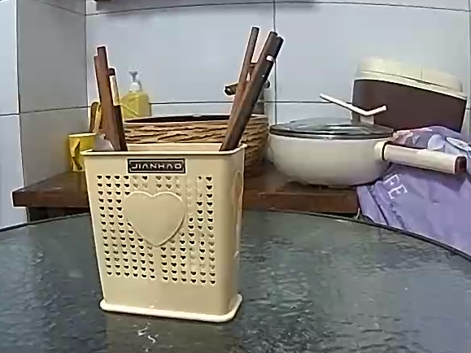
To drop the wicker basket at pixel (161, 128) out of the shot soonest, which way should the camera pan, left or right?
Answer:
right
If you were moving the wicker basket at pixel (161, 128) instead, would you move it right or left, as the camera sees it, to put it dead centre?
Answer:
right
Mirror this picture across its horizontal midline: is the white pan at pixel (310, 150) now right or left of centre?
Answer:
right
Gust hitting the white pan at pixel (310, 150) on its outward-facing side: would it move right or left in the photo?
Answer:
left
